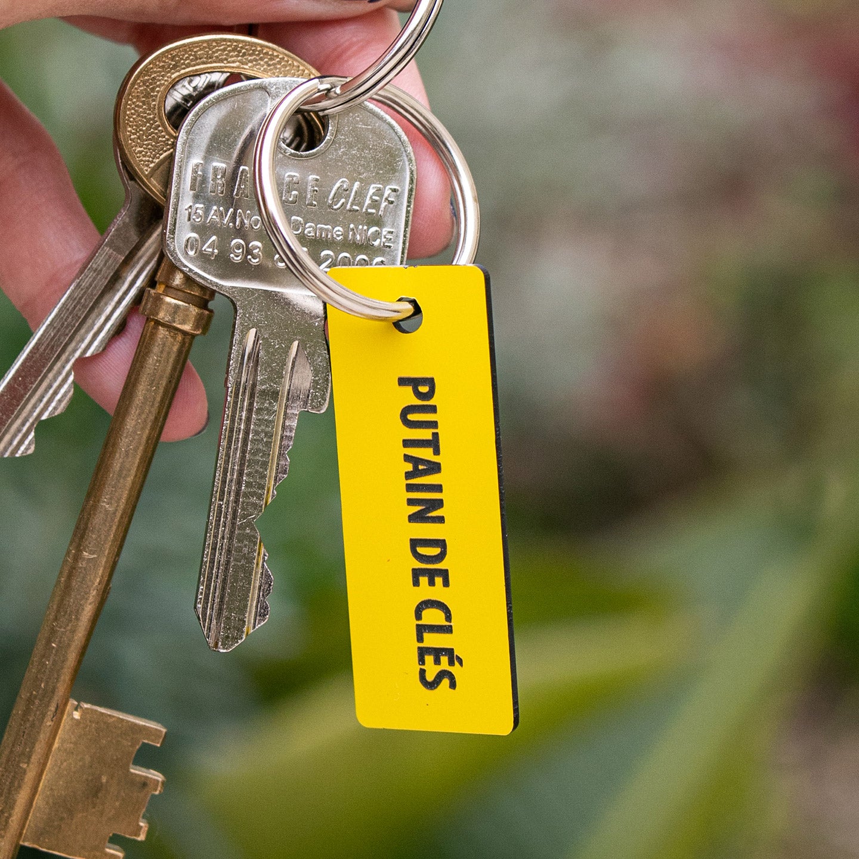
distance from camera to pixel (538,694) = 20 cm.
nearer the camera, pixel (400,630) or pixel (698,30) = Pixel (400,630).
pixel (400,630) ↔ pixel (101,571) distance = 4 cm.
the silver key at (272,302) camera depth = 15 cm.
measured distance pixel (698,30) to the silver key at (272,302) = 9 cm.
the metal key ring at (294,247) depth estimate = 13 cm.
